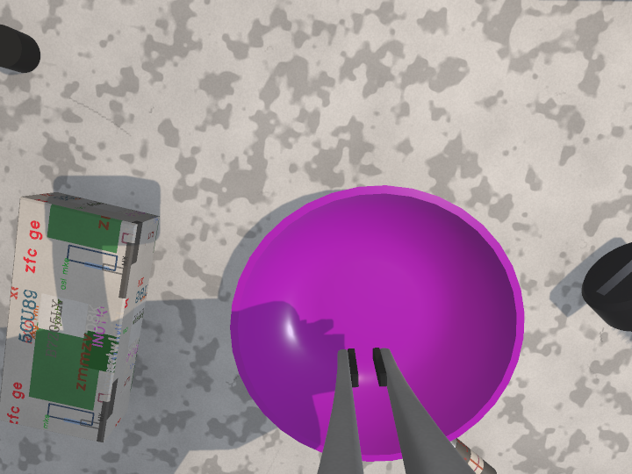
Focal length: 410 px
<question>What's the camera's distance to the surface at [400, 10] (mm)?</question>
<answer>Approximately 164 millimeters.</answer>
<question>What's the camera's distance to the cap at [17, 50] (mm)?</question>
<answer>Approximately 158 millimeters.</answer>
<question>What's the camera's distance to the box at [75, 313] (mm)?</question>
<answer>Approximately 164 millimeters.</answer>
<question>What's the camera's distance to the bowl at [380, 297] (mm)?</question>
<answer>Approximately 182 millimeters.</answer>
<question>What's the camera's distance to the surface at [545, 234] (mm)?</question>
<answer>Approximately 180 millimeters.</answer>
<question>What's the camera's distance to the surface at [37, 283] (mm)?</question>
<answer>Approximately 162 millimeters.</answer>
